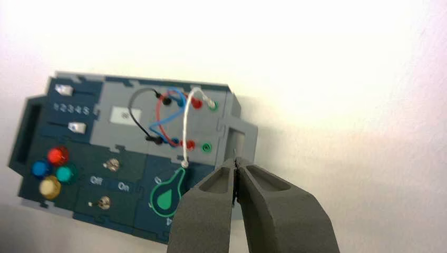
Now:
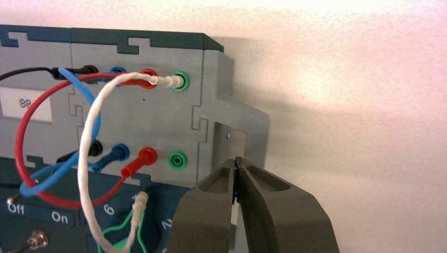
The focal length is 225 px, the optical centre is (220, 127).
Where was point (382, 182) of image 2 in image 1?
[338, 191]
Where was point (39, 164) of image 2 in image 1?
[121, 150]
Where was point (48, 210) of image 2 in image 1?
[116, 181]
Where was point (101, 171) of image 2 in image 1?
[159, 154]
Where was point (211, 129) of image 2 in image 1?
[227, 131]
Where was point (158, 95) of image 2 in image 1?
[201, 112]
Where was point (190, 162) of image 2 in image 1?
[213, 149]
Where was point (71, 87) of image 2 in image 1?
[155, 106]
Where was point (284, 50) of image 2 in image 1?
[271, 104]
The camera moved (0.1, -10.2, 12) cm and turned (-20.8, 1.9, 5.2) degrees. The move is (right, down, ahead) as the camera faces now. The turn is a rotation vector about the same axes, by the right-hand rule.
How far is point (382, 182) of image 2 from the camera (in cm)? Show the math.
In image 1: (338, 191)
Lens distortion: small
Without the rotation = (338, 191) rotated by (20.8, -1.9, -5.2) degrees = (327, 97)
Disparity in y = 97 − 182 = -85 px
Pixels from centre = 97 − 127 = -30 px
Depth = (focal length × move down − pixels from centre × move ahead) / disparity = (225 × (-10.2) − (-30) × 12) / (-85) = (-2295 − (-360)) / (-85) = -1935 / (-85) = 22.8 cm
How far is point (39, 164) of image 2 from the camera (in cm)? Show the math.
In image 1: (121, 150)
Lens distortion: small
Without the rotation = (121, 150) rotated by (20.8, -1.9, -5.2) degrees = (108, 76)
Disparity in y = 76 − 164 = -88 px
Pixels from centre = 76 − 127 = -51 px
Depth = (focal length × move down − pixels from centre × move ahead) / disparity = (225 × (-10.2) − (-51) × 12) / (-88) = (-2295 − (-612)) / (-88) = -1683 / (-88) = 19.1 cm
